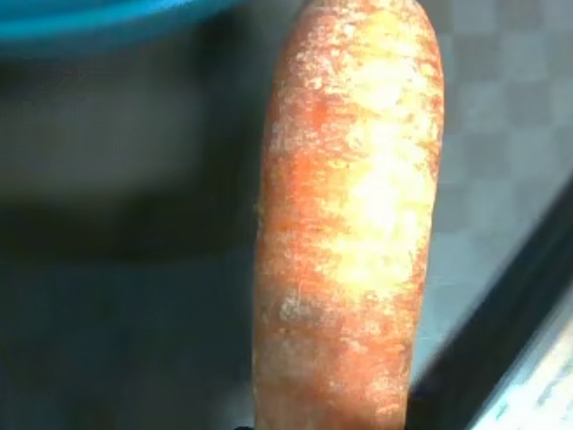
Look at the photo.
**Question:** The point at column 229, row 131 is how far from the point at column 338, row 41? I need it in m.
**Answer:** approximately 0.061 m

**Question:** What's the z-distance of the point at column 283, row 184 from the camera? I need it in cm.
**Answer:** approximately 7.9 cm

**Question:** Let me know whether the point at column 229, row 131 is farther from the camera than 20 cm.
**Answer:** no

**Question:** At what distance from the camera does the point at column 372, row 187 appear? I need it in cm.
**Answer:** approximately 7.6 cm

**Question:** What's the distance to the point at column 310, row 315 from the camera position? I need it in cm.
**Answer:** approximately 7.7 cm

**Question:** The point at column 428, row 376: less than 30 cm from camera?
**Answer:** yes

